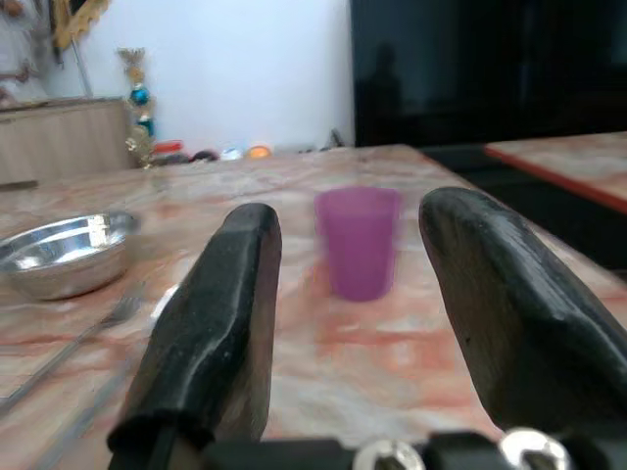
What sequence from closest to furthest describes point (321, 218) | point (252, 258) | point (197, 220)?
point (252, 258) → point (321, 218) → point (197, 220)

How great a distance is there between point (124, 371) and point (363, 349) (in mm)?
152

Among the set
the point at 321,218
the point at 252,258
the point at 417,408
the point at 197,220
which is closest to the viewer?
the point at 252,258

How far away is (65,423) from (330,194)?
0.215m

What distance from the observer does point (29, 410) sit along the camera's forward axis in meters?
0.224

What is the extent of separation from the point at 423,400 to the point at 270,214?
0.166 metres

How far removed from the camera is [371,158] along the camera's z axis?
2.591 ft

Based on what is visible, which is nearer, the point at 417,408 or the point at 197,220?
the point at 417,408

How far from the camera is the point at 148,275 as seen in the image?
0.372 meters

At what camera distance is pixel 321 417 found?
0.205m

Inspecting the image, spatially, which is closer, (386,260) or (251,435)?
(251,435)

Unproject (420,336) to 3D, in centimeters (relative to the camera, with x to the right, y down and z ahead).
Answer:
(7.1, 6.9, 26.1)

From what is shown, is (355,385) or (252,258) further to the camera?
(355,385)

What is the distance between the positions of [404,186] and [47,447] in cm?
50.9

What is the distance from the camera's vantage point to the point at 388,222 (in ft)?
0.910

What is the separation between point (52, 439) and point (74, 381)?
0.045 metres

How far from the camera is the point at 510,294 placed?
6.1 centimetres

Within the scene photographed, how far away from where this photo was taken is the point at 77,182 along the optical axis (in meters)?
0.820

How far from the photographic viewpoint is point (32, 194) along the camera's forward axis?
757 mm

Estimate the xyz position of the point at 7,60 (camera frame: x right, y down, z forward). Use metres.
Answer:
(-0.939, -0.529, 1.201)

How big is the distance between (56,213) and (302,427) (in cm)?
59.3

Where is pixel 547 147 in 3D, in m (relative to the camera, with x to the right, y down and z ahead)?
(0.485, -0.177, 0.813)

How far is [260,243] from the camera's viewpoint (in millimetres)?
74
